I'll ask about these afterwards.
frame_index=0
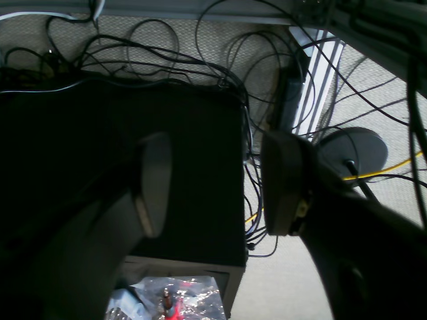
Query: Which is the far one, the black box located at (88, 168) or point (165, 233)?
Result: black box located at (88, 168)
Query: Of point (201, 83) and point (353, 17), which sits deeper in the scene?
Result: point (201, 83)
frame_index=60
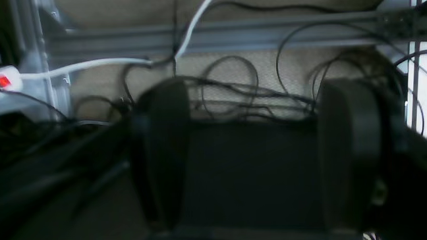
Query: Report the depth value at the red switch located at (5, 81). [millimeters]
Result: 742
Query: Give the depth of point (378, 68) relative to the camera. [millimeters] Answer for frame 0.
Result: 583
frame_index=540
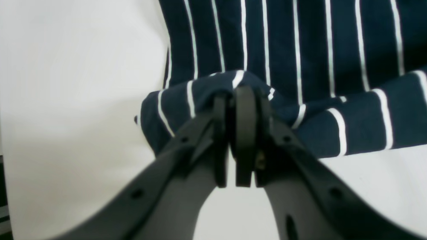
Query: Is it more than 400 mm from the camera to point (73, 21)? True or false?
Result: false
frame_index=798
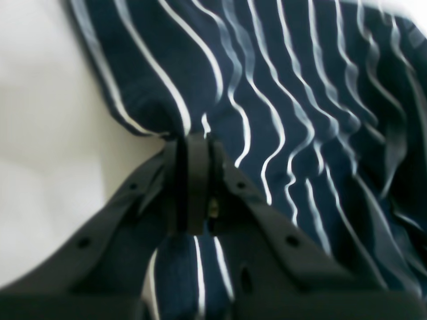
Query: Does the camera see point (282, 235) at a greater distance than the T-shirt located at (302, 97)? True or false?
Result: false
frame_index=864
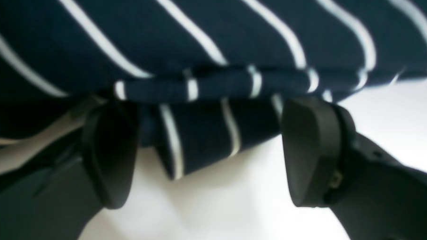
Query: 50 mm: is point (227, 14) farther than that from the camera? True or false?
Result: true
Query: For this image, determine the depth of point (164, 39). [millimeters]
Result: 100
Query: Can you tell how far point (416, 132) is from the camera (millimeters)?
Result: 139
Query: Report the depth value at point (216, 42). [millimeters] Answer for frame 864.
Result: 105
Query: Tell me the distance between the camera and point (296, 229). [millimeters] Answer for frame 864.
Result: 124
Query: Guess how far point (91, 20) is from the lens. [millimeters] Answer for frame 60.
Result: 880
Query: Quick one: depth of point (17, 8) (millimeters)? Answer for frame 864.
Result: 91
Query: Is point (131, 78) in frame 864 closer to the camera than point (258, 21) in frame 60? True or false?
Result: true
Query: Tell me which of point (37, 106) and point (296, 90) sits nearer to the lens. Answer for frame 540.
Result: point (296, 90)
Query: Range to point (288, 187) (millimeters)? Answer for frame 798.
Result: 186
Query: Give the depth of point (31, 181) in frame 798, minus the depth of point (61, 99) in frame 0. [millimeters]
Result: -365
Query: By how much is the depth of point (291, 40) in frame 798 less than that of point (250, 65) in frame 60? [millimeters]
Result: 571
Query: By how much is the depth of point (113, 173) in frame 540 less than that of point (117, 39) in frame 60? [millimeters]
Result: 548
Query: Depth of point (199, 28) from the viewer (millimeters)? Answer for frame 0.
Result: 559
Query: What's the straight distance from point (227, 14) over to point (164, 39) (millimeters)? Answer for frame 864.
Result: 29
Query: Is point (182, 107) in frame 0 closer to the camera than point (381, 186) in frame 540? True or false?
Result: false
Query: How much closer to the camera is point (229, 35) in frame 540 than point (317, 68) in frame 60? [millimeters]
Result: 532
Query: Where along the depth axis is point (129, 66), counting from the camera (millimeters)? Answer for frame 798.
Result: 152
